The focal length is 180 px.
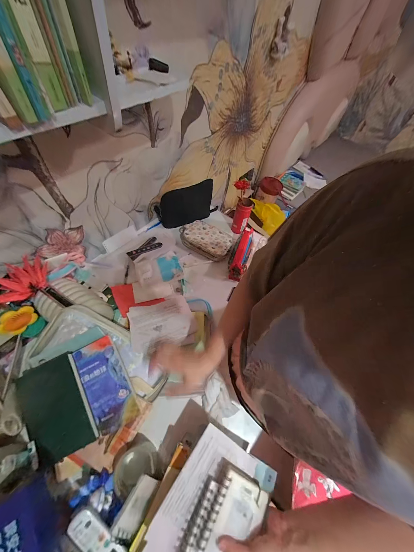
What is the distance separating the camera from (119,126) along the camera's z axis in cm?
39.1

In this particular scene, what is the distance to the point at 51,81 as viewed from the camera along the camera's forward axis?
0.947 ft

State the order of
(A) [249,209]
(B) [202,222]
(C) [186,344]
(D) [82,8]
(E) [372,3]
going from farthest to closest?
(E) [372,3]
(B) [202,222]
(A) [249,209]
(C) [186,344]
(D) [82,8]

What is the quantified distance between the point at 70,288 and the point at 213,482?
0.575m

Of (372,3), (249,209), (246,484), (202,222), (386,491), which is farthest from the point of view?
(372,3)

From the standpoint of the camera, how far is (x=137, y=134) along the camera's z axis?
580 millimetres

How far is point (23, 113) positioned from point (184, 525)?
76.4cm

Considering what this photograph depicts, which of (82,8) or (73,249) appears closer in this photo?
(82,8)

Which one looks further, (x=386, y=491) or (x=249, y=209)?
(x=249, y=209)

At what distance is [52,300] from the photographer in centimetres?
50.3

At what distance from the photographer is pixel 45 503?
382 millimetres

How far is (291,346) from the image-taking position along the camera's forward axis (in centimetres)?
25.4

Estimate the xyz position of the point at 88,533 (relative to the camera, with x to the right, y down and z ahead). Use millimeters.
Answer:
(-226, 489, 349)

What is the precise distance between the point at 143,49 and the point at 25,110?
15.93 inches

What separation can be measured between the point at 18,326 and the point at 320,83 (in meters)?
2.145

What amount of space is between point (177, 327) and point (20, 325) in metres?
0.404

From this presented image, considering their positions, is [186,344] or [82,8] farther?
[186,344]

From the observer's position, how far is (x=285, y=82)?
101.4 cm

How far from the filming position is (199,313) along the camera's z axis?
0.644 m

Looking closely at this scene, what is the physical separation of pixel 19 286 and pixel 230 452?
0.633 meters

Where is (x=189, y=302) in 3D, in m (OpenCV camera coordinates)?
(-0.062, 0.095, 0.662)

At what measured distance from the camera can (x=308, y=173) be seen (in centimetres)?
159.2

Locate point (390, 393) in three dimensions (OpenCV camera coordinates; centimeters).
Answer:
(17.6, 11.3, 17.7)
